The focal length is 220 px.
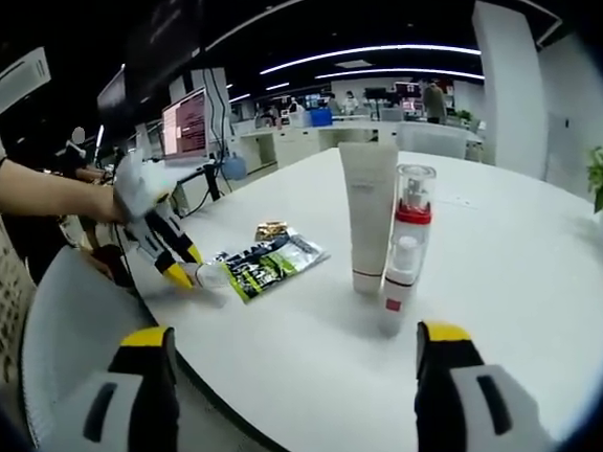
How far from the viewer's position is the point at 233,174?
3446 mm

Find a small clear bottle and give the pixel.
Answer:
(396, 284)

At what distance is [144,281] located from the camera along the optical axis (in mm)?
345

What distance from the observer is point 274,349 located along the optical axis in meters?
0.215

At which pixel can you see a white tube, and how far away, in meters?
(366, 216), 0.225 meters

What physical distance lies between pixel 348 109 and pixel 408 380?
527.6 cm

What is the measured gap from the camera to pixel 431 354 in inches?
2.62

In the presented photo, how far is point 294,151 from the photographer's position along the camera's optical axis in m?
2.863

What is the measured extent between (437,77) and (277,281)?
5965 mm

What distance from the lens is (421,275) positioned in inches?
11.03

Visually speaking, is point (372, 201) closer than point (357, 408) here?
No

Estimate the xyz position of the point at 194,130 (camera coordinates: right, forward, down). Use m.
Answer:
(-0.333, 0.582, -0.302)

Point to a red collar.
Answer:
(414,218)

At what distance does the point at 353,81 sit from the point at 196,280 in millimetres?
5909

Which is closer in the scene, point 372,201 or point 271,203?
point 372,201

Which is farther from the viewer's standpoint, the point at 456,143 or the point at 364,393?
the point at 456,143

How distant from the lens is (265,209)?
1.815 feet

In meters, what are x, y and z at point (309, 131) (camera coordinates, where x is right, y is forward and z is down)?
(0.105, 2.617, -1.207)

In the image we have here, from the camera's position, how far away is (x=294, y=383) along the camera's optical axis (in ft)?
0.580

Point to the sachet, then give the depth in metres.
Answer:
(271, 263), 0.350 metres

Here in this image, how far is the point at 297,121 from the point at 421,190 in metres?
3.008
